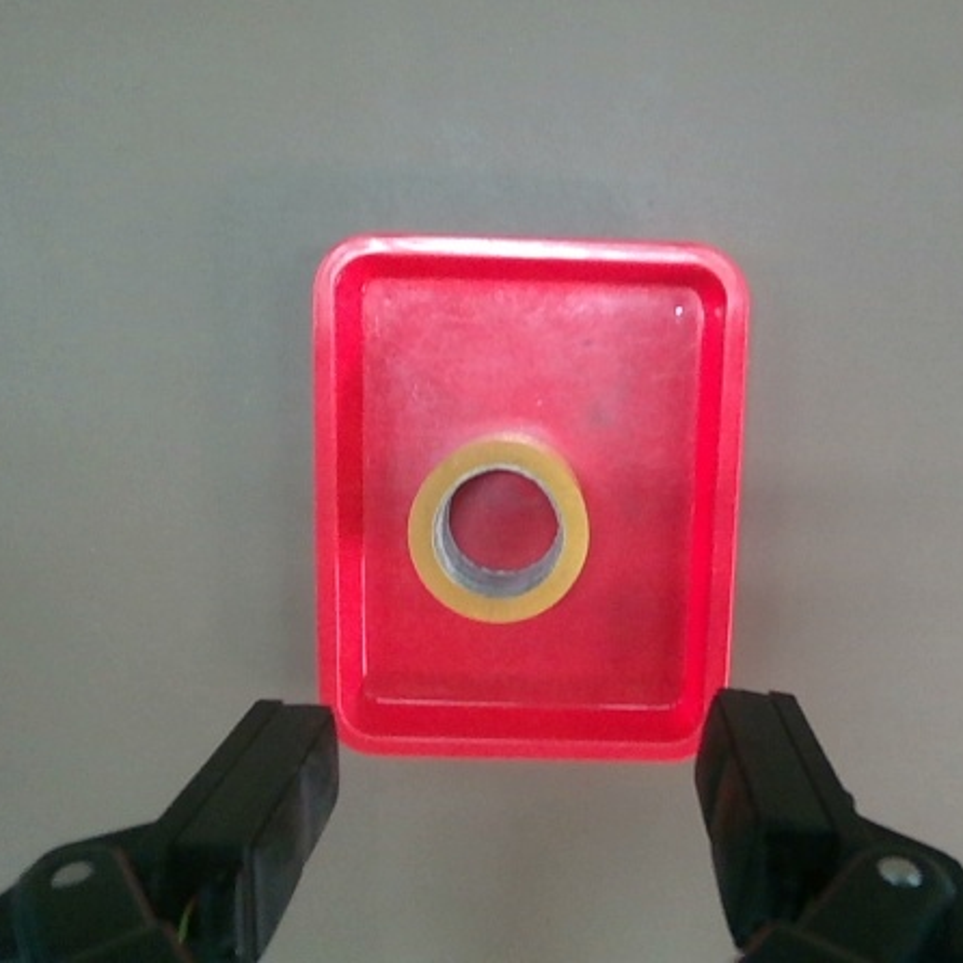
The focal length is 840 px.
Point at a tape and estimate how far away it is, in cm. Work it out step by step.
Position in the image: (502, 597)
Edges: (498, 437), (498, 622)
Apparent span = 622 - 437 = 185 px
True span ~ 11.4 cm
Distance from the camera = focal length * true span / apparent span = 840 * 11.4 / 185 = 51.8 cm
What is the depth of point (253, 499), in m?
0.55
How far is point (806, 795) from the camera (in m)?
0.14
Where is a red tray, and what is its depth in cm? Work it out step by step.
Position in the image: (560, 374)
Edges: (522, 754), (532, 242)
Apparent span = sqrt((532 - 522)**2 + (754 - 242)**2) = 512 px
True span ~ 32.8 cm
Distance from the camera = focal length * true span / apparent span = 840 * 32.8 / 512 = 53.8 cm
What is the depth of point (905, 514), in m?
0.56
